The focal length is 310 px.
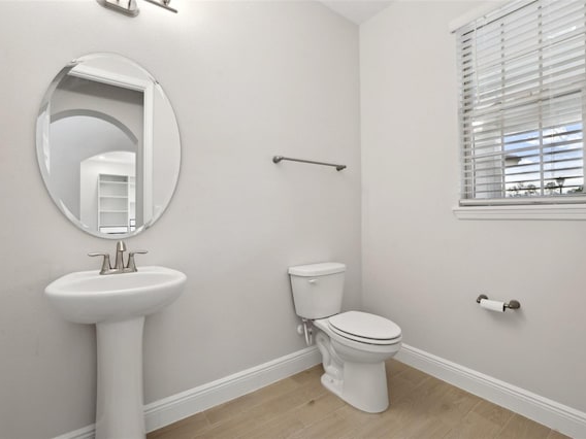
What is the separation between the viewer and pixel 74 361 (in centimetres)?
133

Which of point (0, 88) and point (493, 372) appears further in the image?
point (493, 372)

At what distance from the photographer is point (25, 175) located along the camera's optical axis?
123 centimetres

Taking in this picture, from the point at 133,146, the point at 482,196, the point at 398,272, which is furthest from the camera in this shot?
the point at 398,272

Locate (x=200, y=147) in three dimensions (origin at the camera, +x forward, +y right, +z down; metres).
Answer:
(1.65, -0.49, -0.38)

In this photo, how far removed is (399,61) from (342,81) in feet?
1.37

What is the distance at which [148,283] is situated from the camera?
53.6 inches

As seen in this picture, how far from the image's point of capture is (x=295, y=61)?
2.04m

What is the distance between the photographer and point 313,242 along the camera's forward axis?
83.7 inches

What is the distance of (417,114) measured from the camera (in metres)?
2.03

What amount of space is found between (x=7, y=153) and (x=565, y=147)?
2.41m

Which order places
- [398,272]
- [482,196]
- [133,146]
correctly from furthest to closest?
1. [398,272]
2. [482,196]
3. [133,146]

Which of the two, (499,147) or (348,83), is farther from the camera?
(348,83)

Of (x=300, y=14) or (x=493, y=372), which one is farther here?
(x=300, y=14)

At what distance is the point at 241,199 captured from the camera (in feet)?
5.89

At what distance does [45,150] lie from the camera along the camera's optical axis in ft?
4.17

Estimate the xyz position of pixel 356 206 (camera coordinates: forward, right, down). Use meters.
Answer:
(2.39, 0.49, -0.10)

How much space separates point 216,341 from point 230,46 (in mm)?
1666

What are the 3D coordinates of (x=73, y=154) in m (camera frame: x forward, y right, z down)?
(1.35, -0.96, -0.29)

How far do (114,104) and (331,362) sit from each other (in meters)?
1.84

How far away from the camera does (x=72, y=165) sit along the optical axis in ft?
4.41

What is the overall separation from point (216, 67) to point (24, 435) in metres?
1.89

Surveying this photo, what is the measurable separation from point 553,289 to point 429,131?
1093 mm
